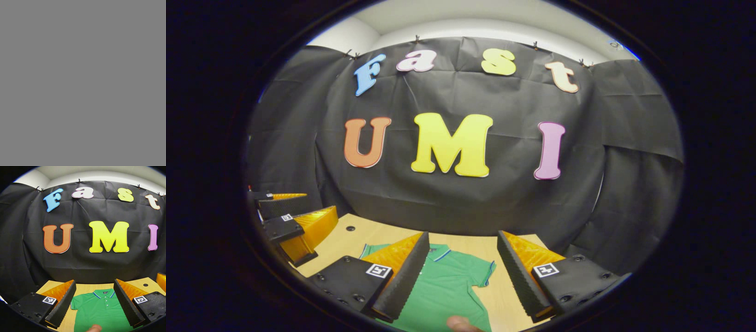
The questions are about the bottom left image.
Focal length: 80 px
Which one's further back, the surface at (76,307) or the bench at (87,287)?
The bench at (87,287).

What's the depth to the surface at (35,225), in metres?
0.631m.

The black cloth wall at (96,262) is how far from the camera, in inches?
23.9in.

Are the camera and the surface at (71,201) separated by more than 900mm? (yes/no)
No.

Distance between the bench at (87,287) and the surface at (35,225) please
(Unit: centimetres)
80.3cm.

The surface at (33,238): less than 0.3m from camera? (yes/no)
No.

